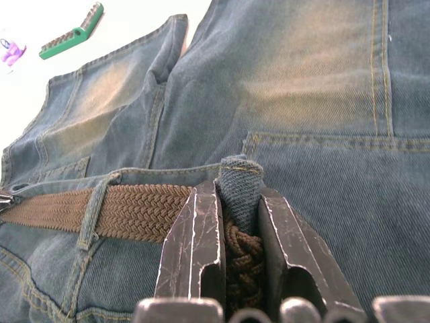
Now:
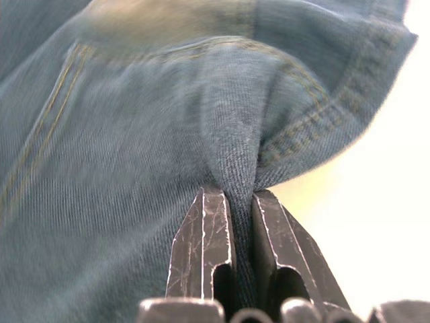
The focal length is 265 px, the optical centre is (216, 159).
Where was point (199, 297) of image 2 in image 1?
on the gripper
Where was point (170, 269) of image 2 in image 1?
on the gripper
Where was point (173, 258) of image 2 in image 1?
on the gripper
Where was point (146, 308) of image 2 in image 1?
on the gripper
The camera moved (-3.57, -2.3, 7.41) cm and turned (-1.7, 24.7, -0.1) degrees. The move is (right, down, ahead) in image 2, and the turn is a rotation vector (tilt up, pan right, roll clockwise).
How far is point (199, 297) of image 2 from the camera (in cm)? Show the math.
In image 1: it moves with the camera, so can't triangulate
Depth by eye ~ 5.4 cm
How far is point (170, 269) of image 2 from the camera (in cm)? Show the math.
In image 1: it moves with the camera, so can't triangulate
Depth by eye ~ 6.0 cm
